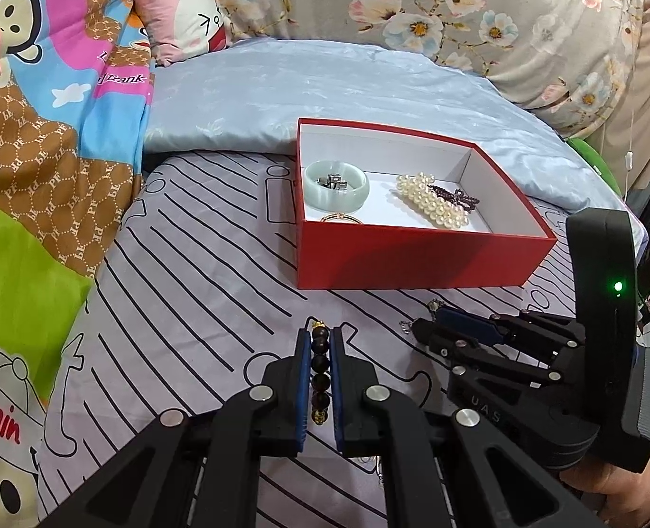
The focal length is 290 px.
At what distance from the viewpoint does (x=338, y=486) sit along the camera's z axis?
129 millimetres

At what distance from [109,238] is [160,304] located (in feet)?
0.532

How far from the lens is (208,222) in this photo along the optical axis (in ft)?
0.816

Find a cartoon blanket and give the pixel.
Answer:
[34,119]

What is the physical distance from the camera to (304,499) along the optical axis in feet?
0.398

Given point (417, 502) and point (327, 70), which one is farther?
point (327, 70)

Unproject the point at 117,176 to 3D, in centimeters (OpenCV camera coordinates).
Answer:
(-24.3, -10.2, 26.9)

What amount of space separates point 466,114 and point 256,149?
0.488 m

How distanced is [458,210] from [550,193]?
0.893ft

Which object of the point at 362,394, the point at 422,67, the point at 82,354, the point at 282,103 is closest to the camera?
the point at 362,394

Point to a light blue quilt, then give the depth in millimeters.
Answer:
(343,89), 470 millimeters

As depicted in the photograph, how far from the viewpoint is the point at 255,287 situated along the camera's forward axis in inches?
8.30

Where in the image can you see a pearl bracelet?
(432,199)

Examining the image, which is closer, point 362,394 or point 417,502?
point 417,502

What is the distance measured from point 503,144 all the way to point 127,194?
60.0 cm

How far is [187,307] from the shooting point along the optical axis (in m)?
0.189

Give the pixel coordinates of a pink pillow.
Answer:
(186, 14)

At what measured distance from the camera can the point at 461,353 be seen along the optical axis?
0.478 ft

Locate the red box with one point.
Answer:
(414, 261)

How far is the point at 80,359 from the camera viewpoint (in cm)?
14.1

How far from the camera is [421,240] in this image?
0.608 ft

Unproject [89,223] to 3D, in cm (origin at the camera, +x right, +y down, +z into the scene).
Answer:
(-26.8, -4.5, 25.1)

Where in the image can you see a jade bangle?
(336, 185)
